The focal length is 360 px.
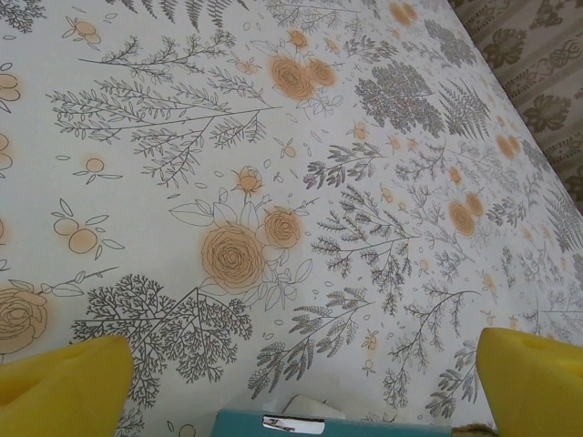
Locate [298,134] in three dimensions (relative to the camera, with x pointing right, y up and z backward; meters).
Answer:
(0.003, 0.067, -0.279)

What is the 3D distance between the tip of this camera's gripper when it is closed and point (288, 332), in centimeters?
11.9

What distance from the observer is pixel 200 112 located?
23.6 centimetres

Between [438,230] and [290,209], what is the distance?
6.47 inches

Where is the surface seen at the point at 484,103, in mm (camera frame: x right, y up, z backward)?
(283, 173, -526)

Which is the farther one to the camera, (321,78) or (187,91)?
(321,78)

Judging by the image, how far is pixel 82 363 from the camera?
76 mm

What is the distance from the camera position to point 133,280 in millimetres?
174

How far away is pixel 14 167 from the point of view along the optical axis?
0.541 ft

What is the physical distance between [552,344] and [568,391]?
20 millimetres

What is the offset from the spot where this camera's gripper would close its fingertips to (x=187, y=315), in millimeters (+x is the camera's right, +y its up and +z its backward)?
(-57, -15, -88)

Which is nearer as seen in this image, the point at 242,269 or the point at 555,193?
the point at 242,269

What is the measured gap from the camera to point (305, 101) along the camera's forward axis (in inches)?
11.82

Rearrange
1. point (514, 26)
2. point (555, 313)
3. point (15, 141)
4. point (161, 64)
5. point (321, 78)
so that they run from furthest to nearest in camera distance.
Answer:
point (514, 26)
point (555, 313)
point (321, 78)
point (161, 64)
point (15, 141)

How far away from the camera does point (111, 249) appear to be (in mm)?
174

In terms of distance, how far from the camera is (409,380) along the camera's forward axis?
0.244m

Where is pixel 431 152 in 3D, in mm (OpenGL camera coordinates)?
(148, 72, -383)

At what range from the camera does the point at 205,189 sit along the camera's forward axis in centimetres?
21.6

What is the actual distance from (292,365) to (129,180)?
0.137 m

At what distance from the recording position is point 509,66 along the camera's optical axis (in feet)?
2.085

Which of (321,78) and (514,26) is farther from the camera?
(514,26)

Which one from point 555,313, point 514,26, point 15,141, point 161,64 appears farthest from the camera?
point 514,26

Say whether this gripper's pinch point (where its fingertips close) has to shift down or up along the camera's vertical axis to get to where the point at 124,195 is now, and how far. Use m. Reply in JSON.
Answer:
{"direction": "up", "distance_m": 0.047}

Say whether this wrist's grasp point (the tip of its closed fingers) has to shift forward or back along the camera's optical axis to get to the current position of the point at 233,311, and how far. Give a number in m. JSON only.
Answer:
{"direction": "forward", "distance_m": 0.102}

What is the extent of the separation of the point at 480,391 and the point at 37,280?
30.8 cm

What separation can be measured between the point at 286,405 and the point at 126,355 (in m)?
0.123

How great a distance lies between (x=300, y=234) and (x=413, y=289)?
0.109 meters
